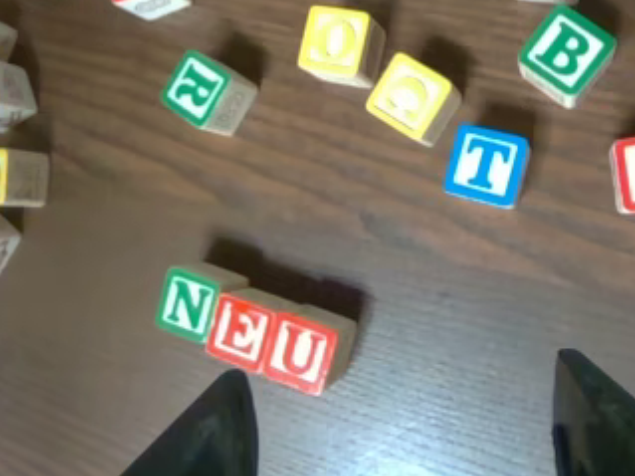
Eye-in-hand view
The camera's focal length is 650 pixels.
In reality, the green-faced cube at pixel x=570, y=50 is 3.1 centimetres wide.
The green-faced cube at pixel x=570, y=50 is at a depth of 26.7 centimetres.
